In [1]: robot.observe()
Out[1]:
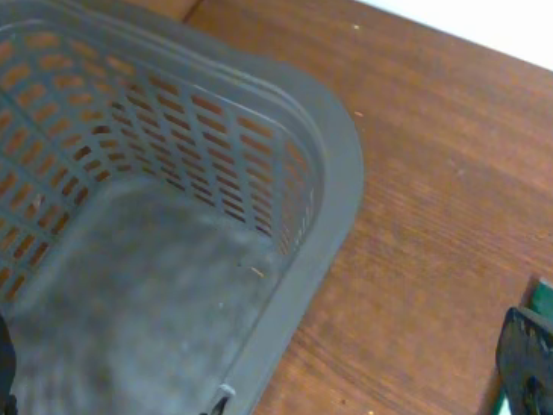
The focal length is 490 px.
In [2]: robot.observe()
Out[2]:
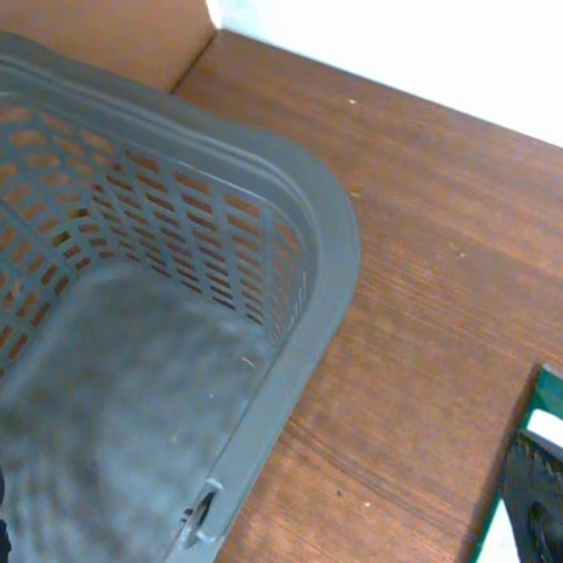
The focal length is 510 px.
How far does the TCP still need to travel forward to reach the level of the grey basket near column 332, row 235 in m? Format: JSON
{"answer_m": 0.137}
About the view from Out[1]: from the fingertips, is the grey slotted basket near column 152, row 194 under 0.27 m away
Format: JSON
{"answer": false}
